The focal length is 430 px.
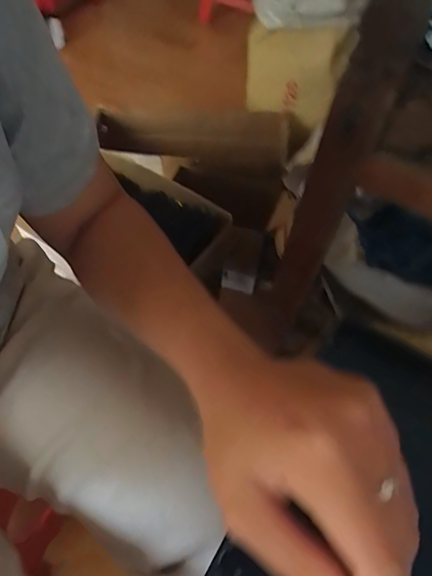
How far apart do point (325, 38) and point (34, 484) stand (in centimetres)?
101.5

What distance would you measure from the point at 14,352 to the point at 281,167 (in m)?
0.85

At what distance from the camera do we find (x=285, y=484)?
0.511ft

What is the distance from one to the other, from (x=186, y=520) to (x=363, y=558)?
6.87 inches

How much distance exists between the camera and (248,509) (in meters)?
0.17

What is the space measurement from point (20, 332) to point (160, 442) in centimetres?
17.5

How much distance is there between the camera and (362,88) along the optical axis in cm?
33.2

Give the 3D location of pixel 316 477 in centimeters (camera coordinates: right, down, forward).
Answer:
(3.5, 6.6, 14.8)

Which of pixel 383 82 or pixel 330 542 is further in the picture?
pixel 383 82

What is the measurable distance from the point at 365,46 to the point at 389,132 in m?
0.08

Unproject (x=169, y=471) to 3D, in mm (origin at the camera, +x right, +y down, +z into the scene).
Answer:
(-33, 129, 300)

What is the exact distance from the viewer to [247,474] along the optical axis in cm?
16.7

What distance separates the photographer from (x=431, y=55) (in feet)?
1.12

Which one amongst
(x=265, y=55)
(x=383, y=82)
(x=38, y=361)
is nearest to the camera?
(x=383, y=82)

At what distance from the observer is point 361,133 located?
0.36 metres

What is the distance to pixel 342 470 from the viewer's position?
0.479 feet

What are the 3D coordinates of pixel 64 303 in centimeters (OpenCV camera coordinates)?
(-14.5, 1.5, 40.7)

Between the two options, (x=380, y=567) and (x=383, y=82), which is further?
(x=383, y=82)

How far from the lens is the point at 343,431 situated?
0.15 m

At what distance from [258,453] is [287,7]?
105.9 centimetres

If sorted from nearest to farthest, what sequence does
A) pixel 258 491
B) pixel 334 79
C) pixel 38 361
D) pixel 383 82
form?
pixel 258 491 < pixel 383 82 < pixel 38 361 < pixel 334 79

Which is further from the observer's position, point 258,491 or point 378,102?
point 378,102

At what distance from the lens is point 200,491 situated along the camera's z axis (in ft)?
0.94
